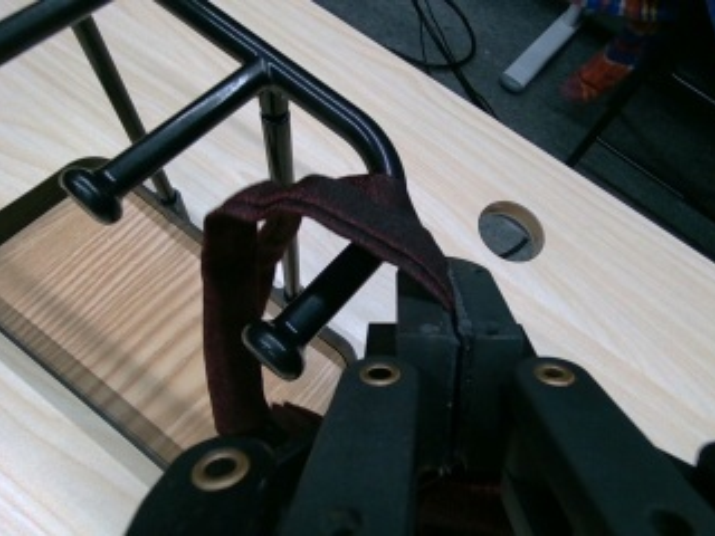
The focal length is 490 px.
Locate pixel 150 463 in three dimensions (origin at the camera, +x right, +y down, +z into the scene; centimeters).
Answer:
(-10.2, 9.7, 24.8)

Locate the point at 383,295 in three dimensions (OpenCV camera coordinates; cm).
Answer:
(1.7, 1.7, 30.2)

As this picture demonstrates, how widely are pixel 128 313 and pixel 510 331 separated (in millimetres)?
241

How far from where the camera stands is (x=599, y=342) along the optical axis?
30.7 centimetres

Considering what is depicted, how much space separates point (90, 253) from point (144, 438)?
10.8 centimetres

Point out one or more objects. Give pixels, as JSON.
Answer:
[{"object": "dark strap", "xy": [242, 278]}]

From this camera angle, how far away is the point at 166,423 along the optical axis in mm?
248

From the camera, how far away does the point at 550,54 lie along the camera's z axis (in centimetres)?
130.6

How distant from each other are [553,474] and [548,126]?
52.60 inches

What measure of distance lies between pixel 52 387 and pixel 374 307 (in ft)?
0.571

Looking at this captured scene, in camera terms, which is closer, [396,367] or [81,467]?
[396,367]

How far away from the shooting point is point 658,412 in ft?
0.953

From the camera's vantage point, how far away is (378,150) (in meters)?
0.087

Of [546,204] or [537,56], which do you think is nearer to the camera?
[546,204]

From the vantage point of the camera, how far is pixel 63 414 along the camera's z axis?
0.253m

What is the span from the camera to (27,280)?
0.271 m

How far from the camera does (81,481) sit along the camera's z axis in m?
0.241

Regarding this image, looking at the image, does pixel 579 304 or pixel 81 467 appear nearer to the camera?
pixel 81 467
